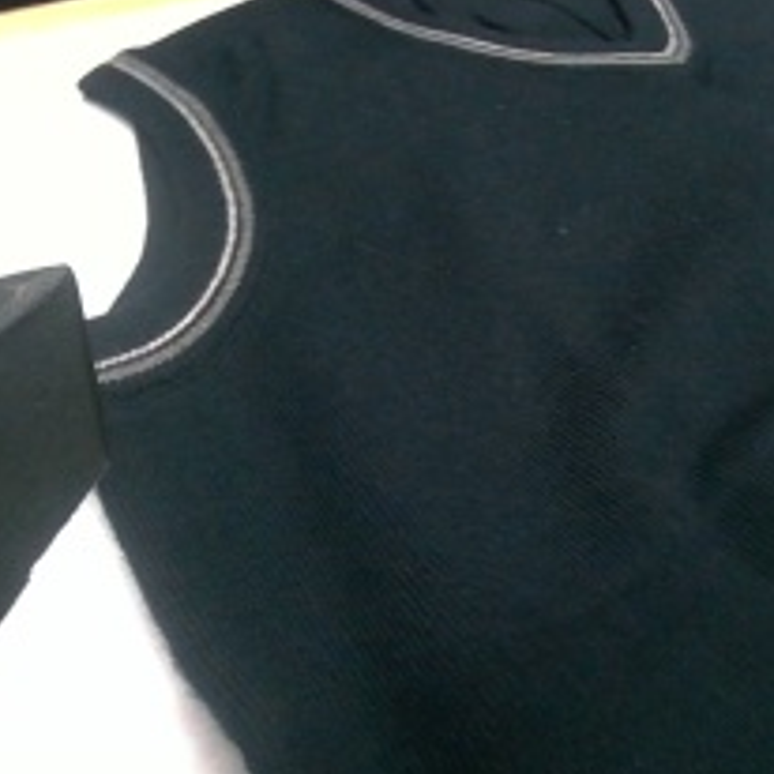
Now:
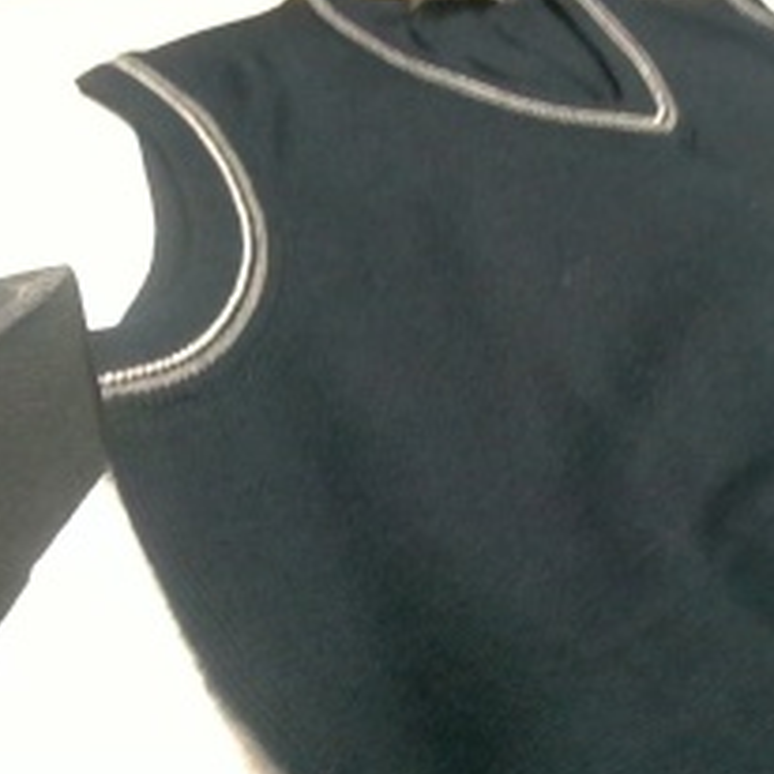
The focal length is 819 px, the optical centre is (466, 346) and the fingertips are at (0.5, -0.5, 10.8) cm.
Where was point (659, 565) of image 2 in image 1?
[645, 518]
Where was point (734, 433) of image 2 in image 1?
[736, 372]
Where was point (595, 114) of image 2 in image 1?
[601, 56]
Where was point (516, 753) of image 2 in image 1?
[473, 721]
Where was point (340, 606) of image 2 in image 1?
[302, 580]
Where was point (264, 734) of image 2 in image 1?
[217, 711]
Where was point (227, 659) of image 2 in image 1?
[186, 638]
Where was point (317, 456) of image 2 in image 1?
[290, 430]
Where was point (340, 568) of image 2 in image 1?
[305, 540]
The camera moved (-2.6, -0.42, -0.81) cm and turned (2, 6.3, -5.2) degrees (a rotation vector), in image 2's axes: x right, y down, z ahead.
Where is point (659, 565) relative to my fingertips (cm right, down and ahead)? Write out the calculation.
In image 1: (645, 518)
Lens distortion: small
With the camera's turn undone = (645, 518) rotated by (-2, -6.3, 5.2) degrees = (536, 556)
Shift in x = 536 - 659 = -123 px
Pixels from centre = 536 - 466 = 70 px
Depth = (focal length * move right - pixels from centre * move ahead) / shift = (819 * (-2.6) - 70 * (-0.81)) / (-123) = (-2129.4 - (-56.7)) / (-123) = -2072.7 / (-123) = 16.9 cm
Right of the camera = (x - centre x) * depth / focal length = (659 - 466) * 16.9 / 819 = 4.0 cm
Down from the camera = (y - centre y) * depth / focal length = (565 - 346) * 16.9 / 819 = 4.5 cm
Offset = (right, down, depth) - fingertips = (4.0, 4.5, 16.9) - (0.5, -0.5, 10.8) = (3.5, 5.0, 6.1) cm
Between the fingers? no
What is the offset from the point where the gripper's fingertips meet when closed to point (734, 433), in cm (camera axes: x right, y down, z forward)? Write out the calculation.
In image 1: (736, 372)
Lens distortion: small
With the camera's turn undone = (736, 372) rotated by (-2, -6.3, 5.2) degrees = (635, 419)
Shift in x = 635 - 734 = -99 px
Pixels from centre = 635 - 466 = 169 px
Depth = (focal length * move right - pixels from centre * move ahead) / shift = (819 * (-2.6) - 169 * (-0.81)) / (-99) = (-2129.4 - (-136.89)) / (-99) = -1992.51 / (-99) = 20.1 cm
Right of the camera = (x - centre x) * depth / focal length = (734 - 466) * 20.1 / 819 = 6.6 cm
Down from the camera = (y - centre y) * depth / focal length = (433 - 346) * 20.1 / 819 = 2.1 cm
Offset = (right, down, depth) - fingertips = (6.6, 2.1, 20.1) - (0.5, -0.5, 10.8) = (6.1, 2.6, 9.3) cm
Between the fingers? no
